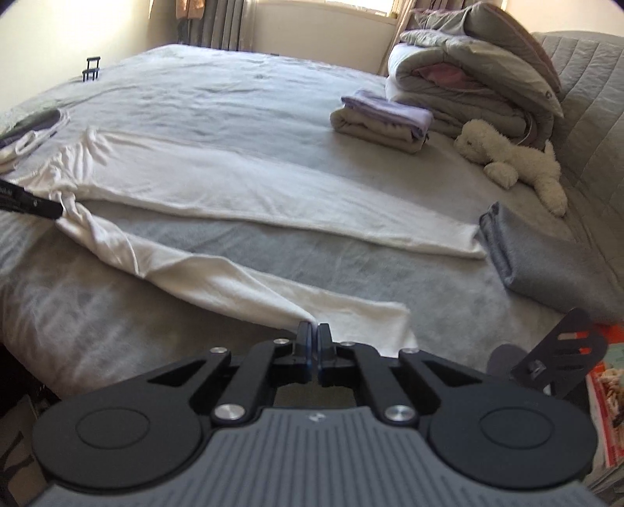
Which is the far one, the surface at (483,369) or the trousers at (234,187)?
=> the trousers at (234,187)
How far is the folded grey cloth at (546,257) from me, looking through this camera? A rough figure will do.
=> 32 cm
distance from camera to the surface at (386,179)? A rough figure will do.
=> 44 cm
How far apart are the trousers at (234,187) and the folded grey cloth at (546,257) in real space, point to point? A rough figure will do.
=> 44 cm
